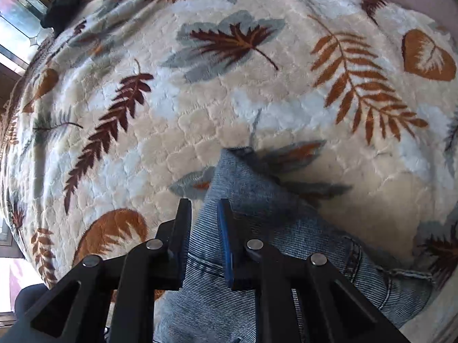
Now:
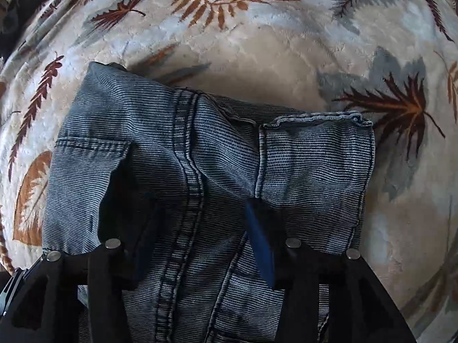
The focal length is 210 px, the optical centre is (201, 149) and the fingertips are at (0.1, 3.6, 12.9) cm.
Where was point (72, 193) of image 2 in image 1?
[215, 318]
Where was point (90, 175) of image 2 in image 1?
[245, 311]
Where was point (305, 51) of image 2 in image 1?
[421, 203]
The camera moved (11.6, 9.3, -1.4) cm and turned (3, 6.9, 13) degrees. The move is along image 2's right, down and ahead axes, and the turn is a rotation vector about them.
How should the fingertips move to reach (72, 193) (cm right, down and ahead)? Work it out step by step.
Same point in image 1: (215, 318)
Lens distortion: too large to triangulate
Depth: about 11.9 cm
Right of the camera: about -8.7 cm
Down from the camera: about 3.0 cm
From the fingertips = (right, down, depth) - fingertips = (-8.7, 3.0, 11.9) - (0.1, 3.6, 12.9) = (-8.8, -0.6, -1.0) cm
Between the fingers? no
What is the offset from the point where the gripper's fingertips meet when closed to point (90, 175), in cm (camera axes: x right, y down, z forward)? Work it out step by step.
Same point in image 1: (245, 311)
Lens distortion: too large to triangulate
Depth: about 11.8 cm
Right of the camera: about -7.0 cm
Down from the camera: about 1.6 cm
From the fingertips = (right, down, depth) - fingertips = (-7.0, 1.6, 11.8) - (0.1, 3.6, 12.9) = (-7.1, -2.0, -1.1) cm
Between the fingers? no
